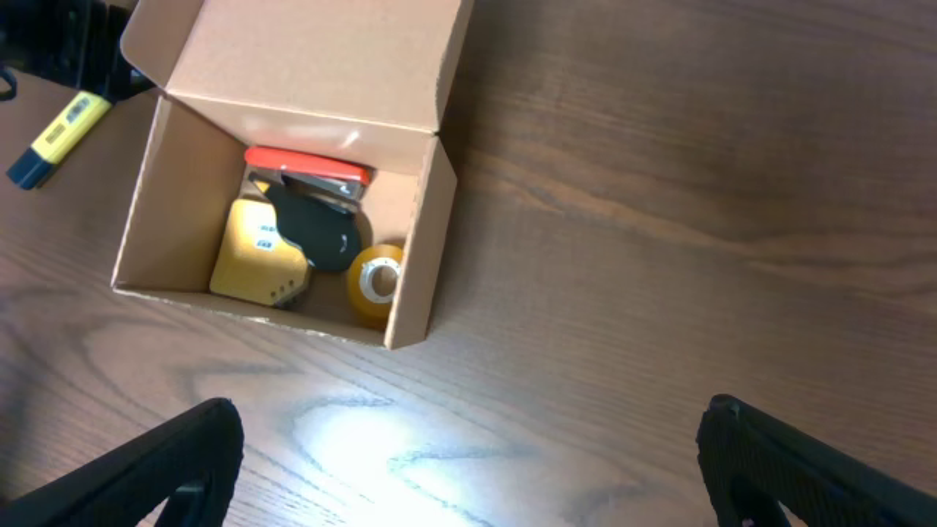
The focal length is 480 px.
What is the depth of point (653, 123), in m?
0.37
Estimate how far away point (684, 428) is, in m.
0.34
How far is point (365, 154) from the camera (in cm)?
36.1
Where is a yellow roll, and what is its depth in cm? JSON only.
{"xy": [382, 256], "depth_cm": 36.7}
